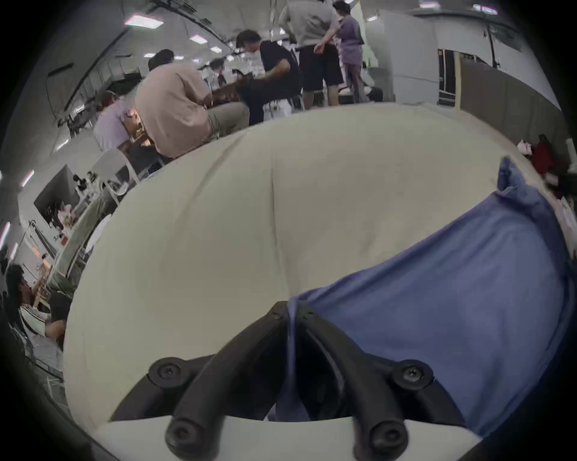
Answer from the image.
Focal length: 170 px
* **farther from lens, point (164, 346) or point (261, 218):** point (261, 218)
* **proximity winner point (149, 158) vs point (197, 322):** point (197, 322)
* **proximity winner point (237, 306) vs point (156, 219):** point (237, 306)
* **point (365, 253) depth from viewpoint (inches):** 7.2
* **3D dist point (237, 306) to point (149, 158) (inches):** 61.5
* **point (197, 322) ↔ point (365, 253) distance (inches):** 8.4
